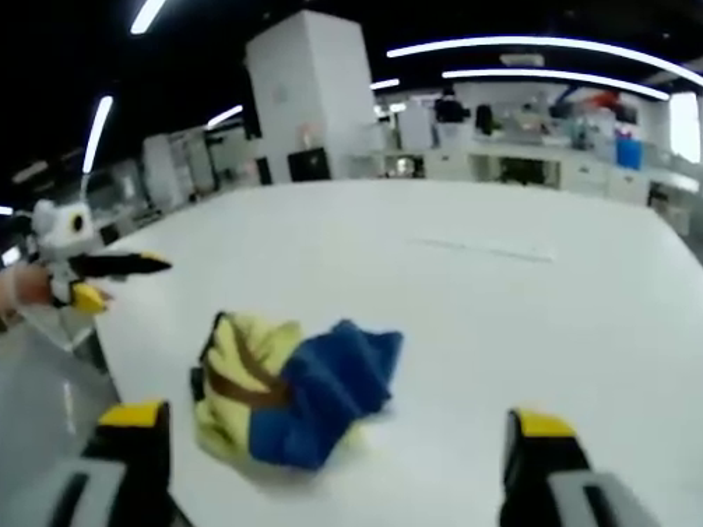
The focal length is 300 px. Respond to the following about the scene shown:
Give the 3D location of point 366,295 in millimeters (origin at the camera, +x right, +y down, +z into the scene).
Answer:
(23, 48, 435)

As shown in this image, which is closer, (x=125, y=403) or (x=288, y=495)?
(x=288, y=495)

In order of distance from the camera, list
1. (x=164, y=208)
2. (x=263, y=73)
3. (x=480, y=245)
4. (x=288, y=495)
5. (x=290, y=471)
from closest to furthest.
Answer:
(x=288, y=495) < (x=290, y=471) < (x=480, y=245) < (x=263, y=73) < (x=164, y=208)

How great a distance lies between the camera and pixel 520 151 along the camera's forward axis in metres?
2.120

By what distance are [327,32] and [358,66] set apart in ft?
1.969

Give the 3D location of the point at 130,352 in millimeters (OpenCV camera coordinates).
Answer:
(-355, 144, 358)

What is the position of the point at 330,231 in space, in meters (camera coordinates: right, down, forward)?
(-0.052, -0.081, 0.733)

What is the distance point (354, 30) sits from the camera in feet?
9.209

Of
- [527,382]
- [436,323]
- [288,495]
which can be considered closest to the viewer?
[288,495]

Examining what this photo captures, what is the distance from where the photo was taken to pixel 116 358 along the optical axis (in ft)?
1.135

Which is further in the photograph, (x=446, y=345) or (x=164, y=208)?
(x=164, y=208)

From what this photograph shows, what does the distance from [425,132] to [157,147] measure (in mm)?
5203

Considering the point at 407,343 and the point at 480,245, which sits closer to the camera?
the point at 407,343

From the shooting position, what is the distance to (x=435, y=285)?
43.3 centimetres

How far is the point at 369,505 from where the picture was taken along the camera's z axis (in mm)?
162

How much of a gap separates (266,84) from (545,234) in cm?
336.0

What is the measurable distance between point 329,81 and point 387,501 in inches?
128.28

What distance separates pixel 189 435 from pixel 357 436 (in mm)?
171

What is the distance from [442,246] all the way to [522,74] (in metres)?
6.809

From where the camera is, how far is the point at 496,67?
182.42 inches

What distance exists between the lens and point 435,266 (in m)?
0.489

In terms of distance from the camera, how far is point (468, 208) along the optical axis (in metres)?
0.759

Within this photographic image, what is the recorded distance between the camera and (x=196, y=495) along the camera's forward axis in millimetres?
166
